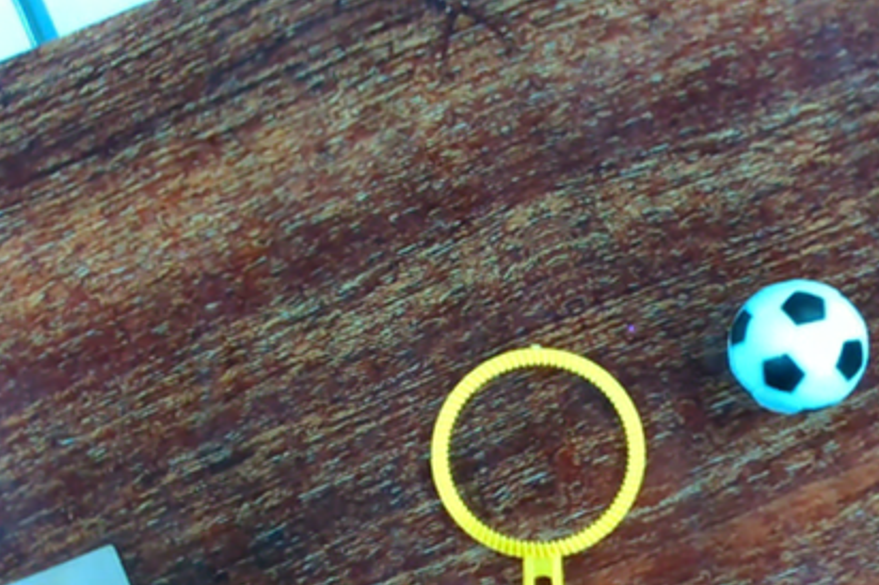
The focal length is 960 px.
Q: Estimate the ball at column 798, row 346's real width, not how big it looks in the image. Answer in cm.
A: 3.4
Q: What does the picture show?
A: A small black and white soccer ball and a yellow ring with a handle lie on a dark brown wood-grain surface, with pale objects partly visible at the left corners.
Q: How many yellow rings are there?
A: Just one
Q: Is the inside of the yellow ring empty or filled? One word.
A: Empty
